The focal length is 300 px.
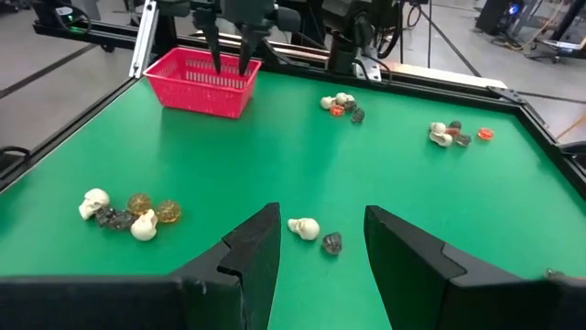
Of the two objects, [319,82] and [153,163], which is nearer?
[153,163]

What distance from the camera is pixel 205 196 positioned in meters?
0.347

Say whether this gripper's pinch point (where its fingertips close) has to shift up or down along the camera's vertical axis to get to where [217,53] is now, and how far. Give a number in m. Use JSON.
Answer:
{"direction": "up", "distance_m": 0.182}

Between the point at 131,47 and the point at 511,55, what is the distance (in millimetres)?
4152

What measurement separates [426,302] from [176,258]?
27.1 cm

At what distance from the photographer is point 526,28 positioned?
3559 mm

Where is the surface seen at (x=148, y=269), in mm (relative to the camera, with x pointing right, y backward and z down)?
(-137, -273, 96)

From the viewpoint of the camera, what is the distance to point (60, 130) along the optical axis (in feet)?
1.304

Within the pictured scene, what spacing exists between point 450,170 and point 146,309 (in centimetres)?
47.3

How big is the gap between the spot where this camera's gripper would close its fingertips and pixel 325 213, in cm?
24.6

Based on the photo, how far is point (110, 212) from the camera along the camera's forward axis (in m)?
0.298

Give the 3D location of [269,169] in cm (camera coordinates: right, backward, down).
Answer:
(-3.6, -39.5, 0.4)

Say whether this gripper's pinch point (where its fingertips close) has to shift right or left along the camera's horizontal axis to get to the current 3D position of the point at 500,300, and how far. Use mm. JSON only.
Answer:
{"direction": "right", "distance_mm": 19}

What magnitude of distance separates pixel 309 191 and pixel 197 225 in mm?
140

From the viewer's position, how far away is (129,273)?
26.8cm

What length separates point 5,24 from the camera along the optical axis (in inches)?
97.94

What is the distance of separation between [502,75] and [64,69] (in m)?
3.757

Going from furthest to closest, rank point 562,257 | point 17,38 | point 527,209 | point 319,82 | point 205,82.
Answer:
point 17,38, point 319,82, point 205,82, point 527,209, point 562,257

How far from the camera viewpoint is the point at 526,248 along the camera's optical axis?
34.8 centimetres

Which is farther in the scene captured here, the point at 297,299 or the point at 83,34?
the point at 83,34

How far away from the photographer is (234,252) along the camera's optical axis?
6.9cm

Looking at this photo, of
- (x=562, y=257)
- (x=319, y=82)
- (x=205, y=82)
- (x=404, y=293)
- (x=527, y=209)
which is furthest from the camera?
(x=319, y=82)

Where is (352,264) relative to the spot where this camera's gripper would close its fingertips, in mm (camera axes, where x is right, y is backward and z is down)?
(46, -196, 83)

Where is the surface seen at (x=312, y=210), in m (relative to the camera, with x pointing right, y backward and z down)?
(0.019, -0.352, 0.052)

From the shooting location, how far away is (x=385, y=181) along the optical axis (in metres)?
0.404

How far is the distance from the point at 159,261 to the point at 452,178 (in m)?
0.392

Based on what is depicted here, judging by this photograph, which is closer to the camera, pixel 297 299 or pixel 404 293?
pixel 404 293
